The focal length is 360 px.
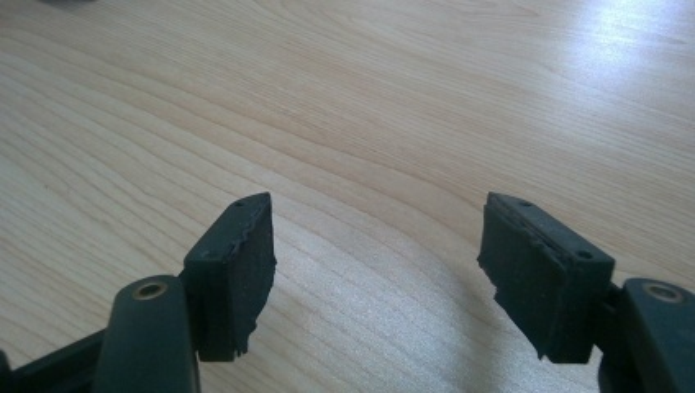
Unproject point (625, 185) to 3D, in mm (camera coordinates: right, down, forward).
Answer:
(112, -5, 141)

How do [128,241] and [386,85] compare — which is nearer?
[128,241]

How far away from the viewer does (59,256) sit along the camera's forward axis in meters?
0.14

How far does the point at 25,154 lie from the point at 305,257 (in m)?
0.15

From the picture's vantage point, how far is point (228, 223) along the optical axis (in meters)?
0.08

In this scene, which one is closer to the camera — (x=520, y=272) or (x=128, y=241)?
(x=520, y=272)

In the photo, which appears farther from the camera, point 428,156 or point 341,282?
point 428,156

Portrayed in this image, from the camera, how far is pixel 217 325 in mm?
67

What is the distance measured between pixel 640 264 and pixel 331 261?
4.22 inches

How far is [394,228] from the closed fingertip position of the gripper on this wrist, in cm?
2.6

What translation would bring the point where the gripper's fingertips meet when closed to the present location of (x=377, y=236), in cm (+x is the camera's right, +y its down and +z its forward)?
(0.3, 0.7, 2.3)

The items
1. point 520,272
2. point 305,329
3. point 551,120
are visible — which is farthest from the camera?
point 551,120

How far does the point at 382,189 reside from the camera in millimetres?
148

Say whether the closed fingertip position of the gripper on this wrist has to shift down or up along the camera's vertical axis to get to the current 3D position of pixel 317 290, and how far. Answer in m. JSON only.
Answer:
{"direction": "down", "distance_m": 0.024}

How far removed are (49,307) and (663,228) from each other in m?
0.22

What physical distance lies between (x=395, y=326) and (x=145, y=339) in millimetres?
81

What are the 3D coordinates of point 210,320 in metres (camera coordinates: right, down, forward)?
(-0.025, 0.023, 0.067)

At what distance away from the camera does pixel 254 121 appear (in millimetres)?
176

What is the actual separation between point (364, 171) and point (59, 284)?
12.5 centimetres

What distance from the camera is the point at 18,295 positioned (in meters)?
0.13

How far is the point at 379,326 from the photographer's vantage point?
116 mm

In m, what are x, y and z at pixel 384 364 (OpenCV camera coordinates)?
(0.012, 0.052, 0.109)

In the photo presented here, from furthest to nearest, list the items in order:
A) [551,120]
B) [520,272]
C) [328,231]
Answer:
[551,120]
[328,231]
[520,272]

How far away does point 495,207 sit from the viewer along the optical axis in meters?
0.09

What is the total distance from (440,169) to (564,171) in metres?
0.05

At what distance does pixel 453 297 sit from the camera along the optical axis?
0.12m

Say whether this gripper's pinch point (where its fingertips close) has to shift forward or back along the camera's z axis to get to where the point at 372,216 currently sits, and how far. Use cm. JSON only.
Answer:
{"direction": "forward", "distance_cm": 2.8}
